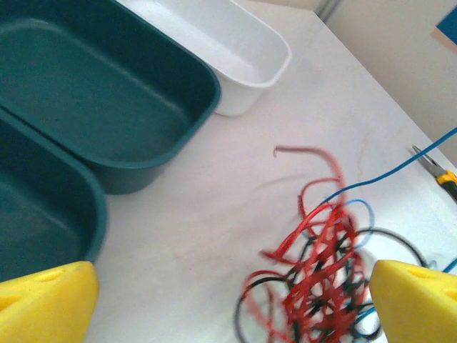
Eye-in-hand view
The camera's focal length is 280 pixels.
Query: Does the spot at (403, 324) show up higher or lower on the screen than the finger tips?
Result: Lower.
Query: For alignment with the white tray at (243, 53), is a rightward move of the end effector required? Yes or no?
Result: Yes.
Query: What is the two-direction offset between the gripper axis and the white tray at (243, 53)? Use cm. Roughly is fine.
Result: Right 2 centimeters, up 5 centimeters.
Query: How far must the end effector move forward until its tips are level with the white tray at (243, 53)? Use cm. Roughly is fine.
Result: 39 centimeters.
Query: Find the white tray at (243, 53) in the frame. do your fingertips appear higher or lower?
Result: Lower.
